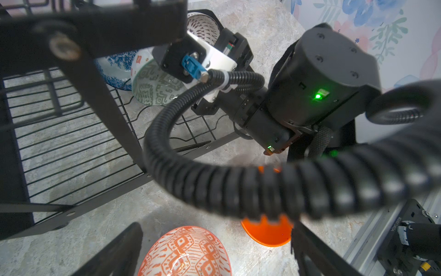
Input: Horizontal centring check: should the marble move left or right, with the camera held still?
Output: right
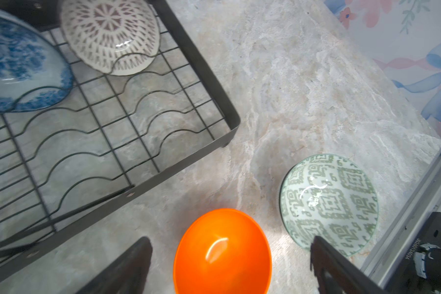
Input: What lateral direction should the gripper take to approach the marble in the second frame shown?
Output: right
